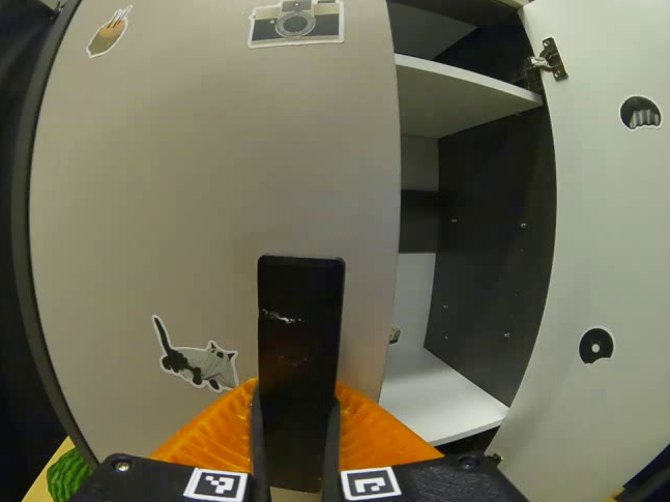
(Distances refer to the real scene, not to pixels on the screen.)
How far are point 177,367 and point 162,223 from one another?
10.3cm

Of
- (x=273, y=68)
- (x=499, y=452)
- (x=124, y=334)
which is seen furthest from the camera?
(x=499, y=452)

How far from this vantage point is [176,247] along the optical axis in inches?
6.50

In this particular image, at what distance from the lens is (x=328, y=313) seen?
0.124 m

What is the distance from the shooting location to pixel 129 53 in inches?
5.72

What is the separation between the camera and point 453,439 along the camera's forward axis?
31.9cm

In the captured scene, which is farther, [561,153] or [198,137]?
[561,153]

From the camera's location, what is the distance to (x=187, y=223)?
0.534ft

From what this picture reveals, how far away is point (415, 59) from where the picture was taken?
0.268m

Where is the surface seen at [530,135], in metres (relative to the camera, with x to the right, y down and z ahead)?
(0.246, -0.154, 0.332)

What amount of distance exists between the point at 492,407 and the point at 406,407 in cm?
11.9

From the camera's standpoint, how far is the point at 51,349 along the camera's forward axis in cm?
17.7

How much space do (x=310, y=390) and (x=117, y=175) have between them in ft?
0.547

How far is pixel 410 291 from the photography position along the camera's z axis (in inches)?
22.09

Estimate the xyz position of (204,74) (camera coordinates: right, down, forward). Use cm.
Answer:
(-7.0, -11.2, 14.9)

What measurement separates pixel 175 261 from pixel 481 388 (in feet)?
1.464

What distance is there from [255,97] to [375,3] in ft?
0.340

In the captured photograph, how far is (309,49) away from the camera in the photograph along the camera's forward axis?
14.9 cm

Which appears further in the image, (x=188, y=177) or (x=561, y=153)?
(x=561, y=153)

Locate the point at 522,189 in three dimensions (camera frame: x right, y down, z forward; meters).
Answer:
(0.236, -0.082, 0.360)

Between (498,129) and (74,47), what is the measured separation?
1.604 ft

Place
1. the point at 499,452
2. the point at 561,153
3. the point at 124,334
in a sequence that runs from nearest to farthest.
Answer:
the point at 124,334, the point at 561,153, the point at 499,452
